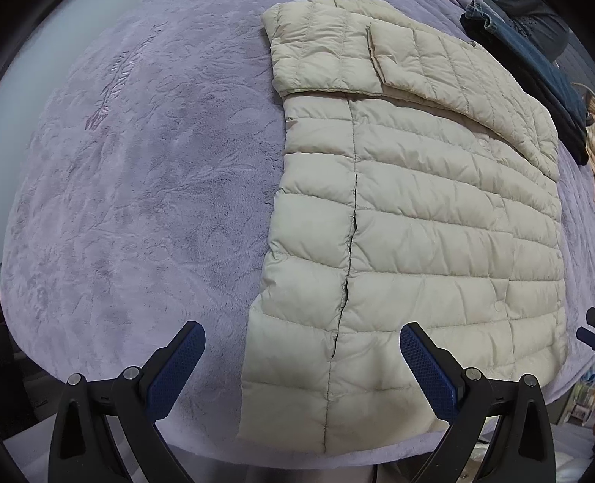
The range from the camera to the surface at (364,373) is 5 inches.
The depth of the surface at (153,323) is 6 inches.
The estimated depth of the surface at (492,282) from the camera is 6 inches.
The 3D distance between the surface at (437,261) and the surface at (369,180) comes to 3 inches.
